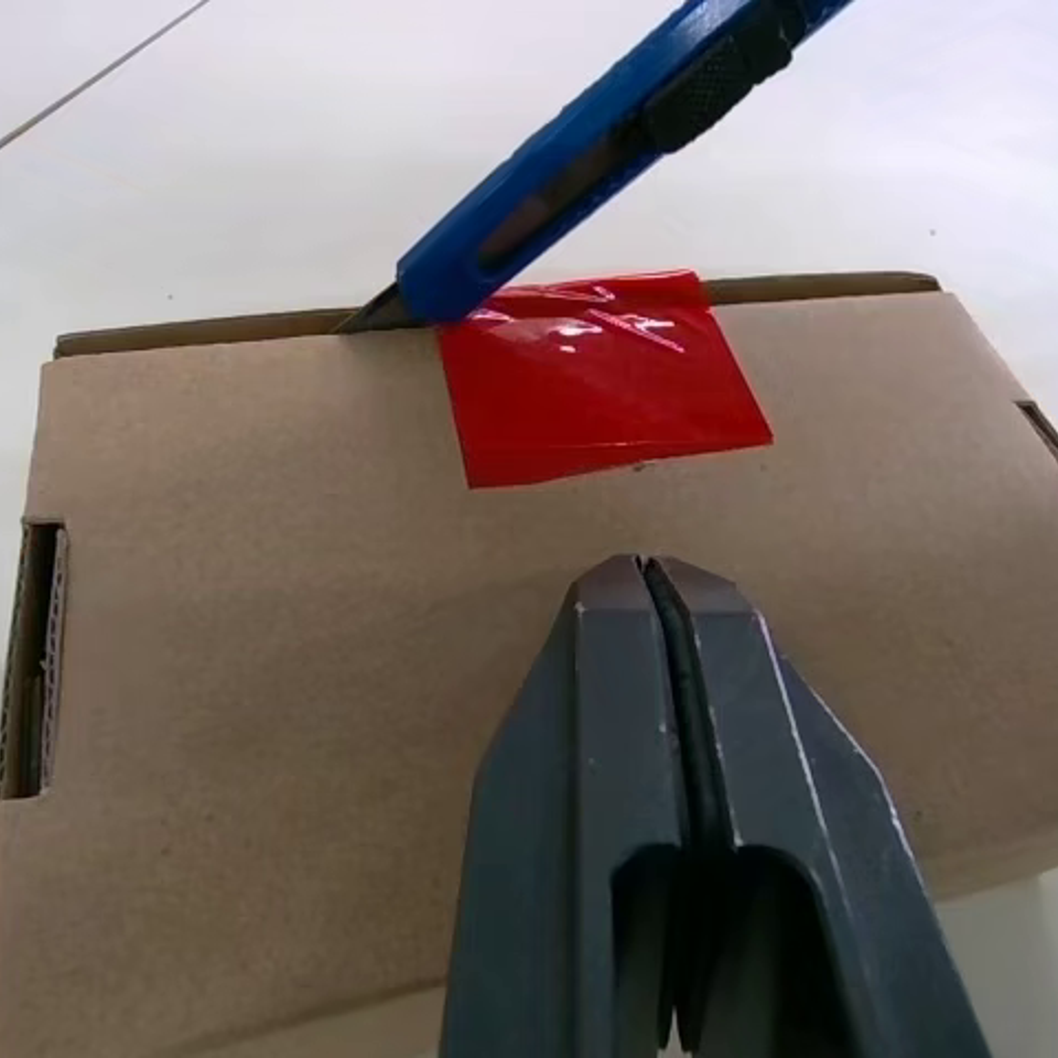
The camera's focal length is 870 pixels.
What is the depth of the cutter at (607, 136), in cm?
11.3
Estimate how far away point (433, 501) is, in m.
0.113
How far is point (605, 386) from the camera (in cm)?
13.0
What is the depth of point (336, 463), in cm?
11.3
